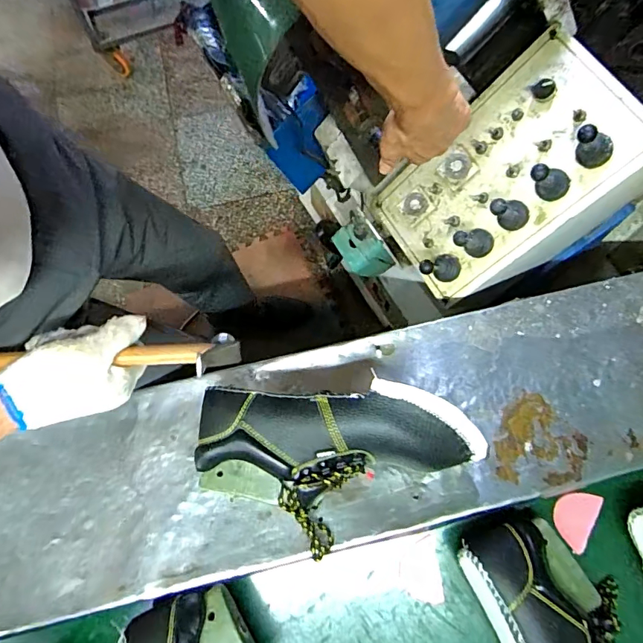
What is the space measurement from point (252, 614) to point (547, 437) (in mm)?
403

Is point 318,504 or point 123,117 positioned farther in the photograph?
point 123,117

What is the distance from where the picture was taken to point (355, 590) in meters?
0.533

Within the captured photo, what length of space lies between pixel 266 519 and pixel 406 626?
0.674 feet

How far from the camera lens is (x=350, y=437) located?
457mm

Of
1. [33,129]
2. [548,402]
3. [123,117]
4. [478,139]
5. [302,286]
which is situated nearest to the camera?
[33,129]

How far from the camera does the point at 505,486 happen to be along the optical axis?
0.514 m

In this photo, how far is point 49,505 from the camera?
52.2 centimetres

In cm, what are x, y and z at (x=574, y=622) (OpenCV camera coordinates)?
(25.3, 30.2, 45.8)

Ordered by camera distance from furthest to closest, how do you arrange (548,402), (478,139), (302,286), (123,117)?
(123,117) > (302,286) > (478,139) > (548,402)

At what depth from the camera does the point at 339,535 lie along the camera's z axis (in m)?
0.495

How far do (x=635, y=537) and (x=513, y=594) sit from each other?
0.559 feet

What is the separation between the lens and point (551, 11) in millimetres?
581

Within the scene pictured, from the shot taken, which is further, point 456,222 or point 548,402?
point 456,222

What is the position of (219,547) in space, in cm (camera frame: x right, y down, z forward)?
(-11.0, 24.4, 49.3)

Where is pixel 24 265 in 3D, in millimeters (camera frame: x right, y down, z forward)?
(-265, -50, 407)

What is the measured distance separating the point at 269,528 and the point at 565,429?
0.359m

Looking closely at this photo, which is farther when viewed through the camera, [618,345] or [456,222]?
[456,222]

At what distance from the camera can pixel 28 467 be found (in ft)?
1.773

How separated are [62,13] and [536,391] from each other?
222.6 cm

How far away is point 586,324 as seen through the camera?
1.913 feet

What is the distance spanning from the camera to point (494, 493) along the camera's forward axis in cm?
50.8

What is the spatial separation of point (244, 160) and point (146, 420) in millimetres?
1165
